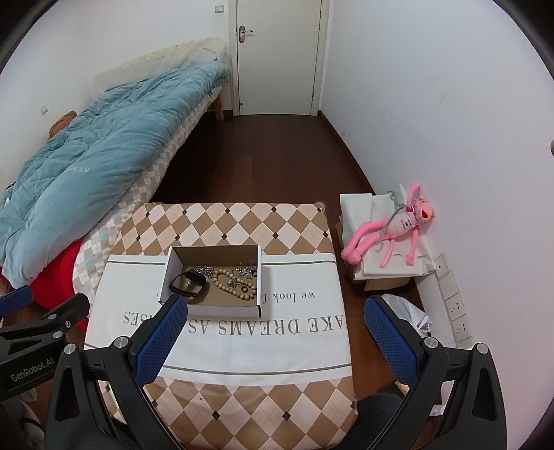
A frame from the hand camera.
**Question:** Work out how far the spot at pixel 437,330 is from the camera's viewpoint.
[1] 609 mm
[2] 376 mm
**Answer:** [1] 609 mm

**Question:** Please report the distance between the lens and the spot at pixel 238,243.
[1] 1014 mm
[2] 479 mm
[3] 226 mm
**Answer:** [2] 479 mm

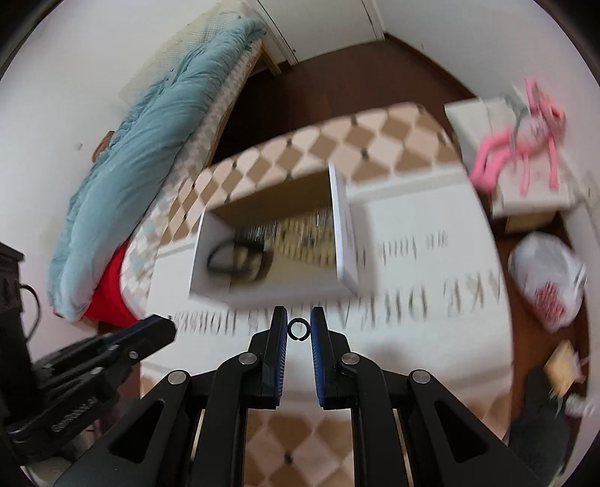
**Question:** Work out how far the spot at pixel 411,182 is from the camera's viewpoint.
[1] 250 mm
[2] 130 mm
**Answer:** [1] 250 mm

**Question:** Please report the distance between the lens and the spot at pixel 314,141.
[1] 1065 mm
[2] 734 mm
[3] 349 mm
[4] 506 mm
**Answer:** [3] 349 mm

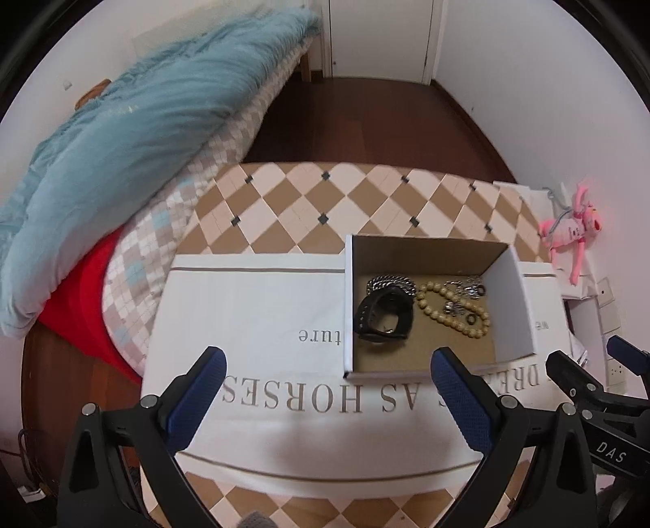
**Question:** Work out how far the spot at pixel 187,177 is from the camera's viewpoint.
[1] 664 mm
[2] 2358 mm
[3] 352 mm
[4] 1251 mm
**Answer:** [3] 352 mm

**Question:** Please report the distance between the lens and the spot at pixel 457,94.
[1] 2172 mm
[2] 388 mm
[3] 1223 mm
[4] 689 mm
**Answer:** [3] 1223 mm

